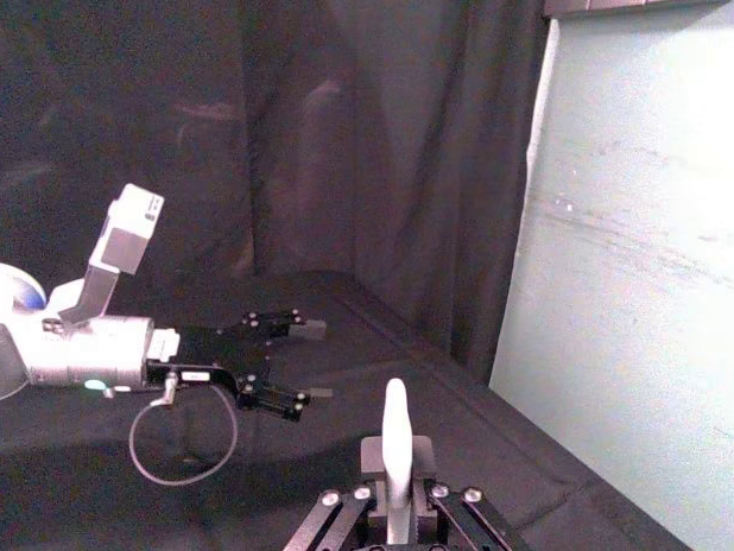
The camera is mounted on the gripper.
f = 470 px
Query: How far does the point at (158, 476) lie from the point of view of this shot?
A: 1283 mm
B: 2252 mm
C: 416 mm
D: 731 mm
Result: C
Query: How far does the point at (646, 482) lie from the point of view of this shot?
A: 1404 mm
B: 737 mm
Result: B
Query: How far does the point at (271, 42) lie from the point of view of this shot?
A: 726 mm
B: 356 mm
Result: A
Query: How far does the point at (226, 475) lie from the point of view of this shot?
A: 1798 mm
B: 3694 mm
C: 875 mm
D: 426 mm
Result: D
